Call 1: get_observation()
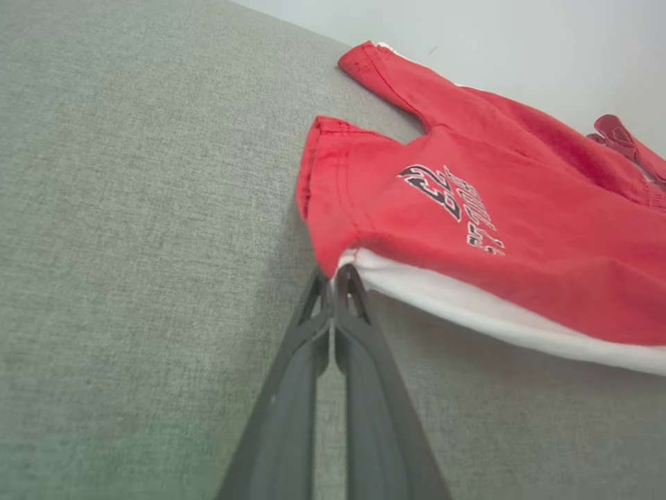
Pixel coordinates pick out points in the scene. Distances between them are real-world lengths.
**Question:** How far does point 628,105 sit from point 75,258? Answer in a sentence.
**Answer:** That's roughly 938 mm.

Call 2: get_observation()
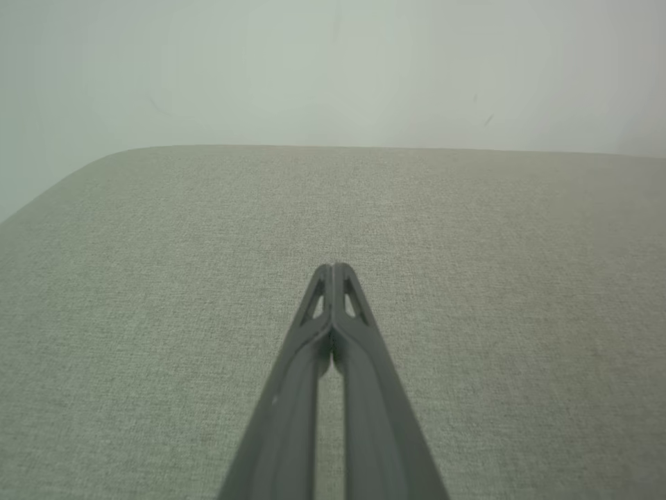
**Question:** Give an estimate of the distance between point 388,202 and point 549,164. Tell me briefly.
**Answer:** About 243 mm, straight-line.

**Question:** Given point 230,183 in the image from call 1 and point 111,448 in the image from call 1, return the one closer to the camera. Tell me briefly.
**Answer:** Point 111,448 in the image from call 1, I think.

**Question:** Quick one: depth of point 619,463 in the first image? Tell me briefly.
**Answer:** Depth: 160 mm.

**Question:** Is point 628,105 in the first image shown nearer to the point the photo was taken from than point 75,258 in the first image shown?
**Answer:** No.

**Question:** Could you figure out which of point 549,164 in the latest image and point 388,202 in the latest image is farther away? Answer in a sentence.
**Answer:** The more distant is point 549,164 in the latest image.

